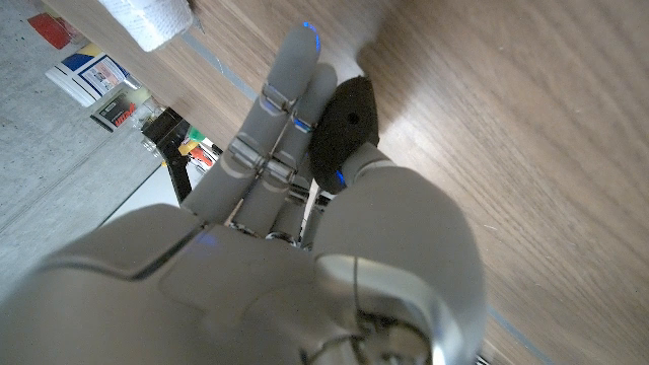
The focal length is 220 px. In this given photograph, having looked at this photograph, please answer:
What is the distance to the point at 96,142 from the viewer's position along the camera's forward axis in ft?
3.792

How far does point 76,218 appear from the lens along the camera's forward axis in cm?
142.3

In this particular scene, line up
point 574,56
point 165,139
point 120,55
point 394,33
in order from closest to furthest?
point 574,56 → point 394,33 → point 120,55 → point 165,139

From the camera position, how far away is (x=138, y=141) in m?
1.458

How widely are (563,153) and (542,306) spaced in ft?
0.651

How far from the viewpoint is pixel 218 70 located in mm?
235

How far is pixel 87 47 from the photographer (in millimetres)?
636

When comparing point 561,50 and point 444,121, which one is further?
point 444,121

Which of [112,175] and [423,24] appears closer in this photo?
[423,24]

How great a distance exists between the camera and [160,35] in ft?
0.544

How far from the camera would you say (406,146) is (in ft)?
0.541

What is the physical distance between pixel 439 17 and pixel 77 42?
0.983 metres

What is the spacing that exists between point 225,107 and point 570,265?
36.2 centimetres

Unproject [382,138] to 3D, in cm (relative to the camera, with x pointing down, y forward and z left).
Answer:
(-3.5, 17.3, -4.8)

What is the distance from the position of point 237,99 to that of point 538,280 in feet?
1.103

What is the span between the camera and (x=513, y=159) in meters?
0.126

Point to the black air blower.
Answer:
[343, 129]

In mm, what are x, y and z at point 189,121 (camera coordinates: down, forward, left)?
(-119, 435, 253)
